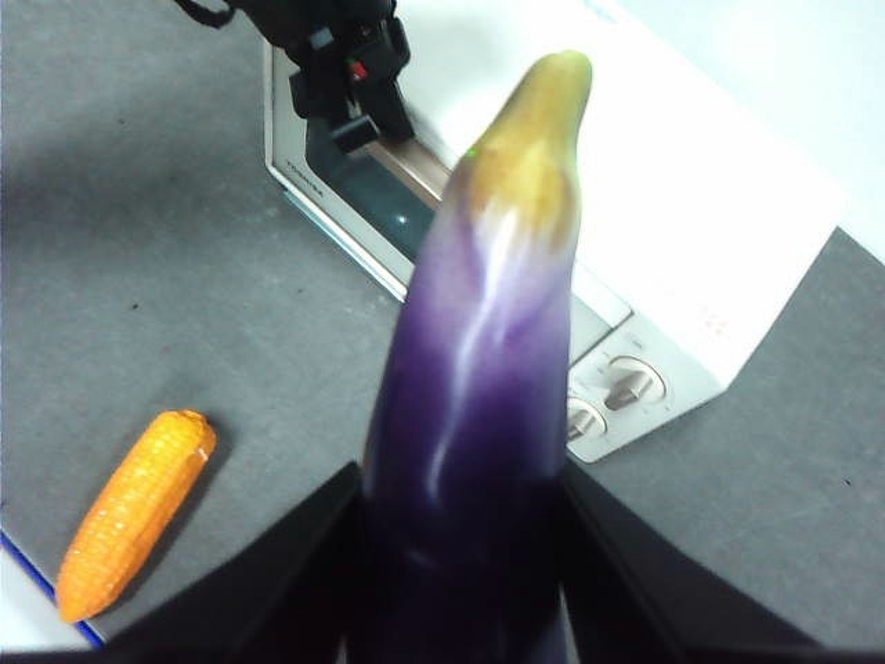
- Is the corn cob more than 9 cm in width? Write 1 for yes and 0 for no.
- 0
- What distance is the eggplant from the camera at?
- 8.8 cm.
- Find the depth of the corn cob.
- 38.6 cm.
